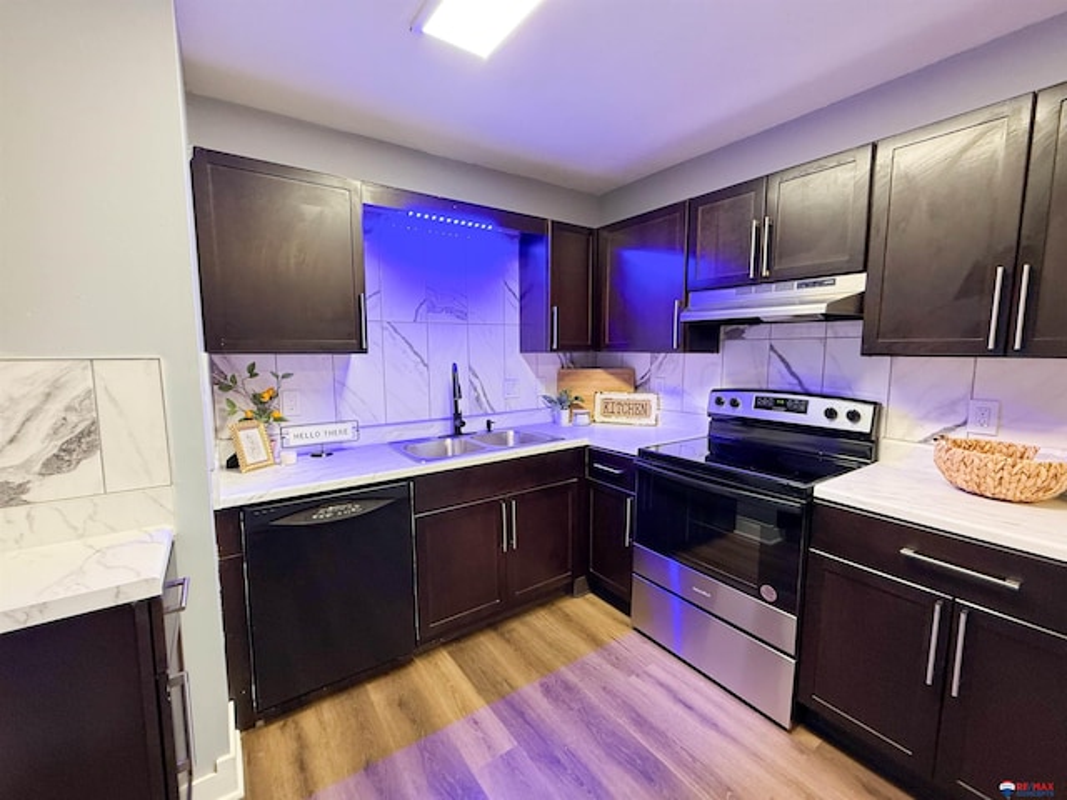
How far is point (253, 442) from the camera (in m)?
1.88
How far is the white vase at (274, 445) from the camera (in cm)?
202.0
